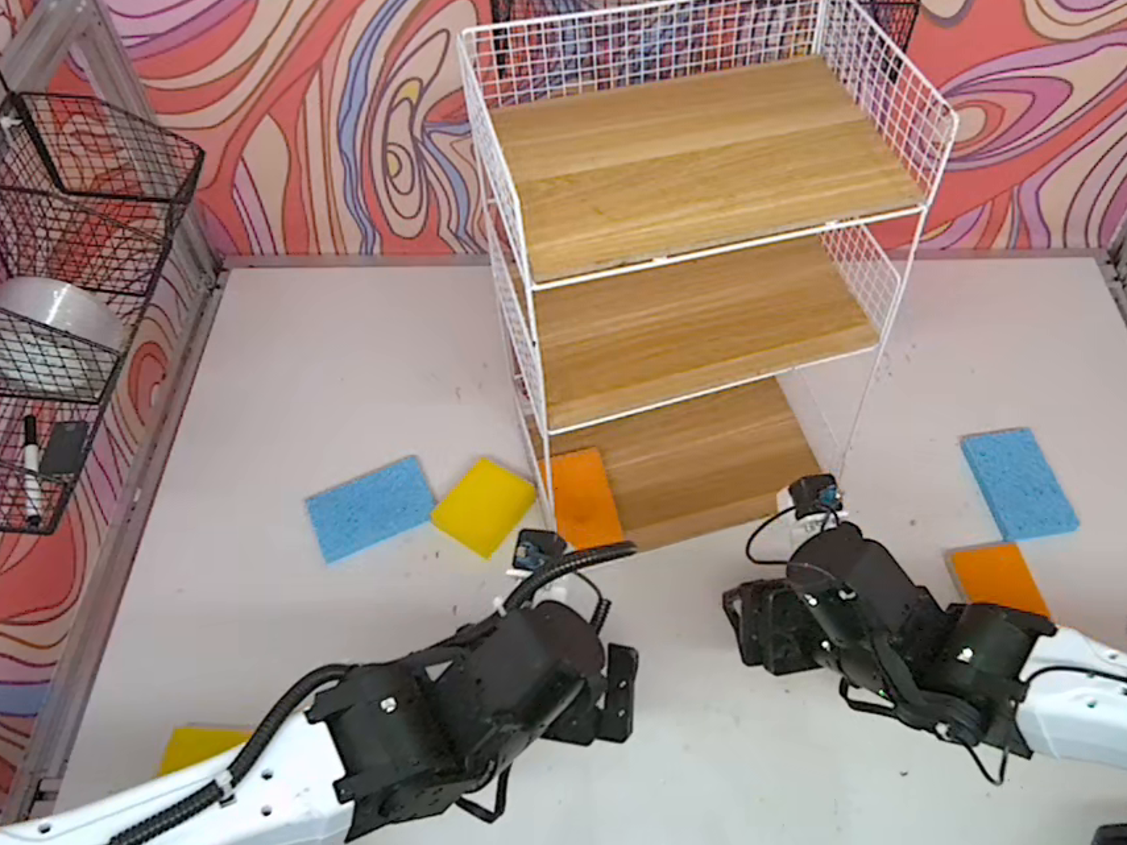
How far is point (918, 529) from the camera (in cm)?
99.6
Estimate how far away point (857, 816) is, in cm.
81.5
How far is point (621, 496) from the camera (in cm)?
99.2
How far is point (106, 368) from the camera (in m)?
0.74
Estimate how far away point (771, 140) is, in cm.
74.3
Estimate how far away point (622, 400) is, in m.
0.79
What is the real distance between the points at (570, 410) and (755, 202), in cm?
22.4
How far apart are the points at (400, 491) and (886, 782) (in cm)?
53.8
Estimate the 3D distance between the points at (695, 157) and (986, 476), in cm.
51.9
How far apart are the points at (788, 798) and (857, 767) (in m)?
0.07
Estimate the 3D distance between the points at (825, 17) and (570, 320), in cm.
33.0
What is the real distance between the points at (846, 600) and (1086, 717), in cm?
15.1
